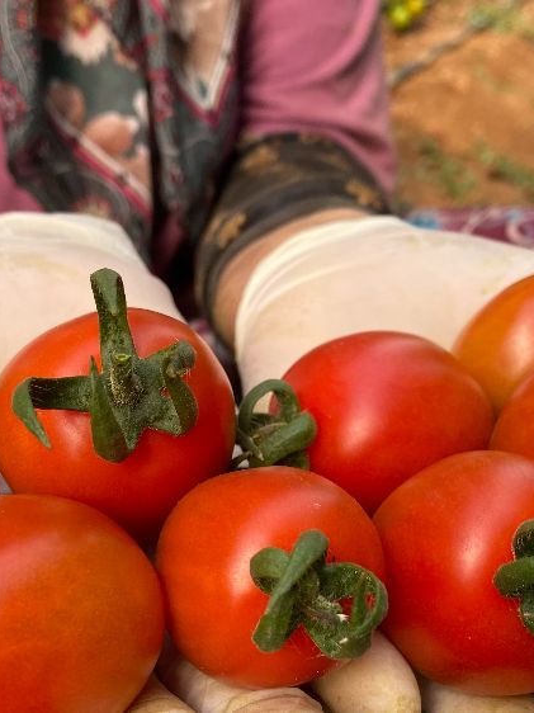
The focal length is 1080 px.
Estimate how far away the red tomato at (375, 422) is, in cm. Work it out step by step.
Edges: (308, 466), (468, 373)
Physical span ≈ 4.1 cm
Span in pixels = √((468 - 308)² + (466 - 373)²) = 185 px
Depth = focal length · physical span / span in pixels = 1080 · 4.1 / 185 = 23.9 cm
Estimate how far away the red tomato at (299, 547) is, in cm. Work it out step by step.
Edges: (155, 569), (385, 569)
Physical span ≈ 4.3 cm
Span in pixels = 385 - 155 = 230 px
Depth = focal length · physical span / span in pixels = 1080 · 4.3 / 230 = 20.2 cm
